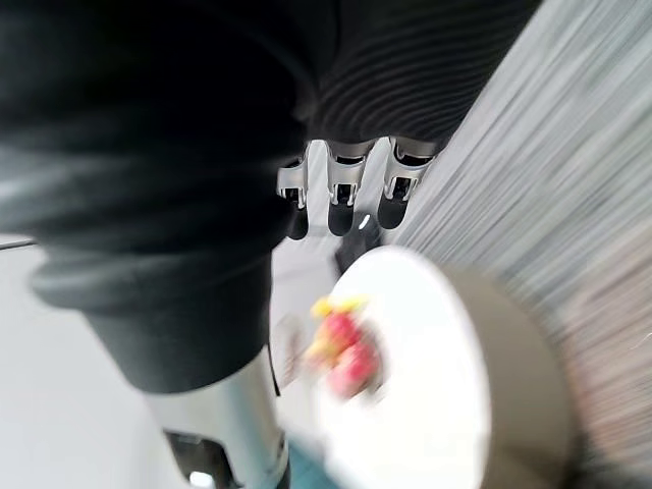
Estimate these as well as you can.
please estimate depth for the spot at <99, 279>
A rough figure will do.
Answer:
6 centimetres.
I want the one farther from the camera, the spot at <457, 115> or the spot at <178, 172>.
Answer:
The spot at <457, 115>.
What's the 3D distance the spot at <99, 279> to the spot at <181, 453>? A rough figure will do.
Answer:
5 centimetres.
